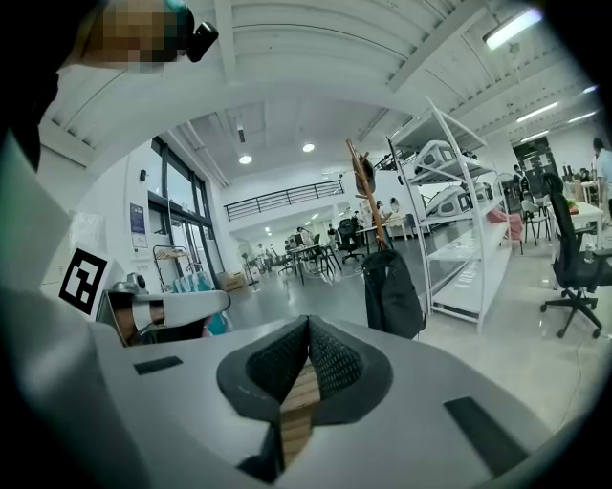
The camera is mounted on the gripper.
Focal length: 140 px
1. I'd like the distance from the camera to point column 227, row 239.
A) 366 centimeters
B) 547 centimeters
B
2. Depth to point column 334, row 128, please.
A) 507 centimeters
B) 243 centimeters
A
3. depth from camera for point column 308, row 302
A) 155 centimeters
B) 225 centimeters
B
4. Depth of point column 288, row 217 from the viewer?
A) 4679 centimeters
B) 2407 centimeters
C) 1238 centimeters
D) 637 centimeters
D
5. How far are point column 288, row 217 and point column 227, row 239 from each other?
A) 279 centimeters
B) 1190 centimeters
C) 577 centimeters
A
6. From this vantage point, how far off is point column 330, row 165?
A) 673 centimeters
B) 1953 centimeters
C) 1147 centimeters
A
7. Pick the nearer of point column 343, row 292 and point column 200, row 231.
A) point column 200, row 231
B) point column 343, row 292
B
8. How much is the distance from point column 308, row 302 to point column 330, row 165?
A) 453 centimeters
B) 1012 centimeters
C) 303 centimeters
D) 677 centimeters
D
